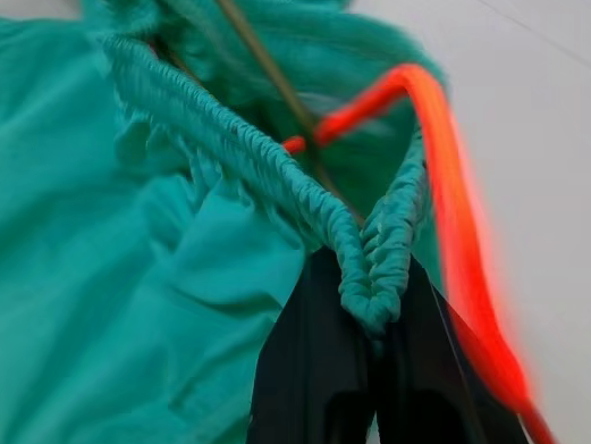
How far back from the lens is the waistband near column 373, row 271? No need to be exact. 7 centimeters
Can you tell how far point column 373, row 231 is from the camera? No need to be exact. 8 centimeters
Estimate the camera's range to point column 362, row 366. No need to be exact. 6 centimeters
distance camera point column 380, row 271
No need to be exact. 7 centimeters
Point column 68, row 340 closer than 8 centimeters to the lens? no
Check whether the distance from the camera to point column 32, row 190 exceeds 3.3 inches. yes
